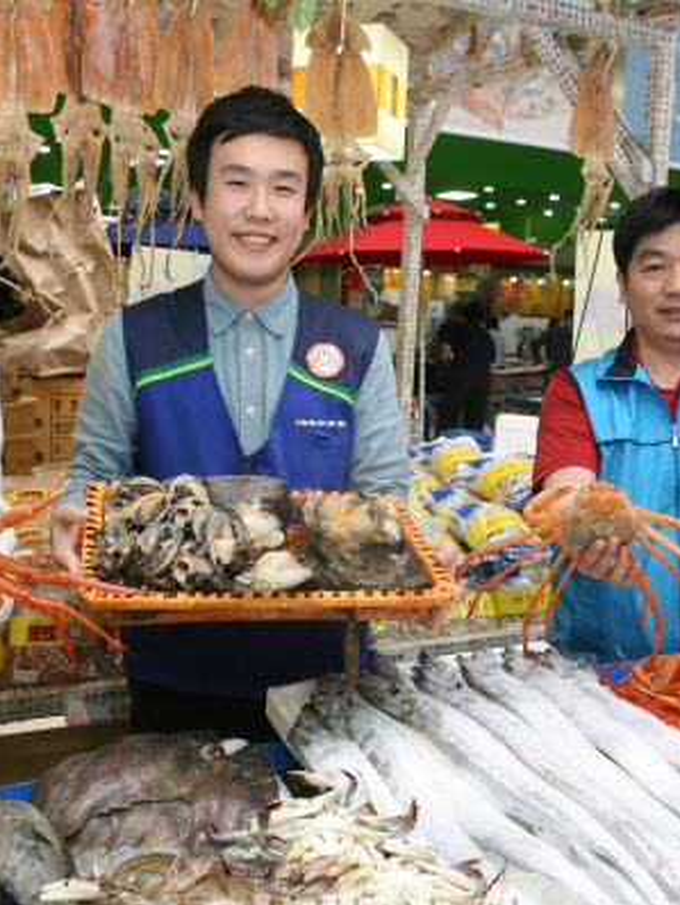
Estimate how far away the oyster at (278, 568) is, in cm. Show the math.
Endpoints: (234, 578), (314, 574)
Actual span ≈ 12.0 cm
Apparent span = √((314 − 234)² + (578 − 574)²) = 80 px
Focal length ≈ 880 px
Distance from the camera = focal length × actual span / apparent span = 880 × 12.0 / 80 = 132.0 cm
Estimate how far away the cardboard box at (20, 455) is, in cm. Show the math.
Endpoints: (22, 430), (22, 474)
Actual span ≈ 19.2 cm
Apparent span = 474 − 430 = 44 px
Distance from the camera = focal length × actual span / apparent span = 880 × 19.2 / 44 = 384.0 cm
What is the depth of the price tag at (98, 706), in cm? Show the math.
Endpoints: (65, 708), (131, 700)
Actual span ≈ 16.5 cm
Apparent span = √((131 − 65)² + (708 − 700)²) = 66 px
Distance from the camera = focal length × actual span / apparent span = 880 × 16.5 / 66 = 220.0 cm
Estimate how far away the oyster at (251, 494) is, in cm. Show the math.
Endpoints: (203, 478), (291, 510)
Actual span ≈ 15.9 cm
Apparent span = √((291 − 203)² + (510 − 478)²) = 94 px
Distance from the camera = focal length × actual span / apparent span = 880 × 15.9 / 94 = 148.9 cm
